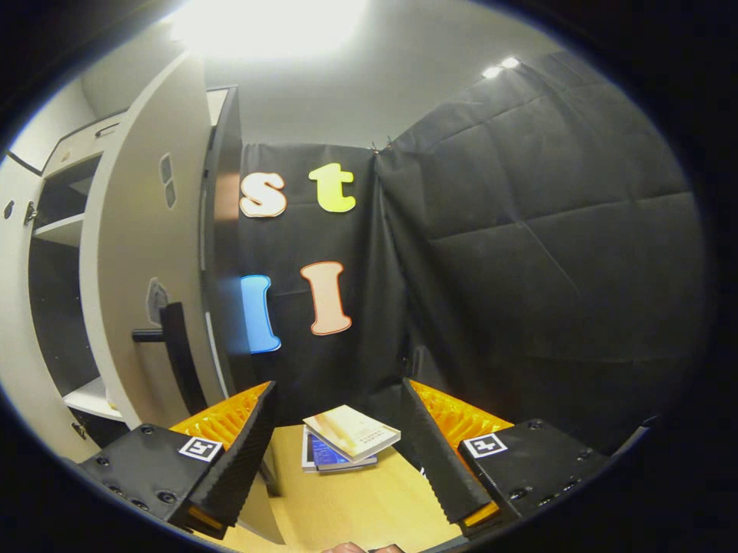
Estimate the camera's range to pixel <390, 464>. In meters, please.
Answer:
Approximately 0.491 m.
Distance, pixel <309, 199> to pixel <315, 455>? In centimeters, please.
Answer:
Approximately 100.9 cm.
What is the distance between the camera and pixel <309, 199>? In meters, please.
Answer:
Approximately 0.918 m.
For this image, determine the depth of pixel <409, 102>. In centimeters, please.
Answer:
Approximately 100.7 cm.
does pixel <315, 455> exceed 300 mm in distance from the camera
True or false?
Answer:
True.
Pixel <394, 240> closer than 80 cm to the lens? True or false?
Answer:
False.
